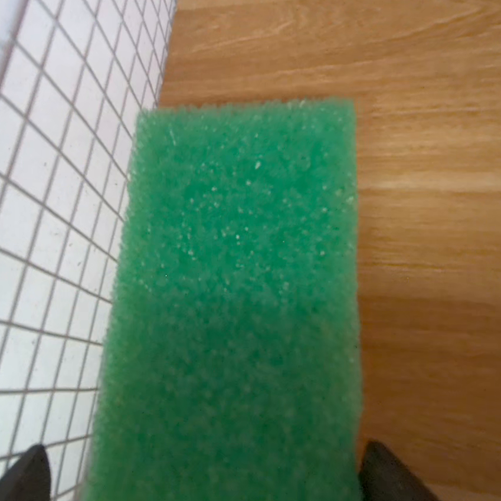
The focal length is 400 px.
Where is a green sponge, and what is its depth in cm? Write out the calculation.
Location: (223, 480)
Edges: (105, 344), (357, 344)
Size in pixels = 357 - 105 = 252 px
Actual size ~ 6.6 cm
Distance from the camera = focal length * actual size / size in pixels = 400 * 6.6 / 252 = 10.5 cm
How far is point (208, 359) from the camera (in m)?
0.104
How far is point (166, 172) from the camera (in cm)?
12.3
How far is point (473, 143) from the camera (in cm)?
12.4
